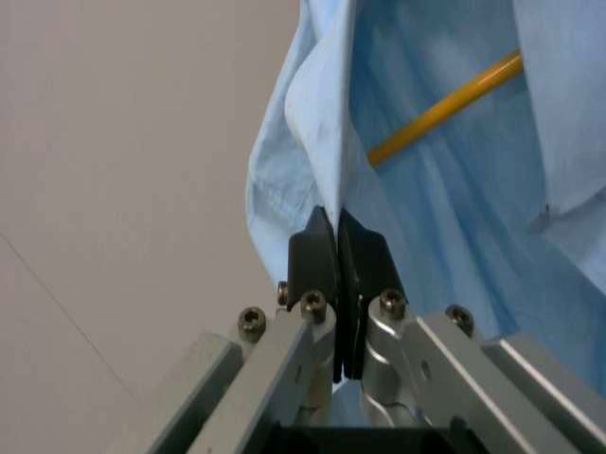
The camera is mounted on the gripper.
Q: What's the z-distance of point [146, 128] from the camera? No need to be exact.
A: ~492 millimeters.
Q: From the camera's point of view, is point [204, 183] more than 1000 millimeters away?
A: No.
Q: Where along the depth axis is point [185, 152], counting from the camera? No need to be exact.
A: ~517 millimeters.
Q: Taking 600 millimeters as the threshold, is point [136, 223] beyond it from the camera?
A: No.
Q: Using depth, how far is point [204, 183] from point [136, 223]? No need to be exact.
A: ~117 millimeters.
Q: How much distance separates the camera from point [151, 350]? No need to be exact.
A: ~496 millimeters.
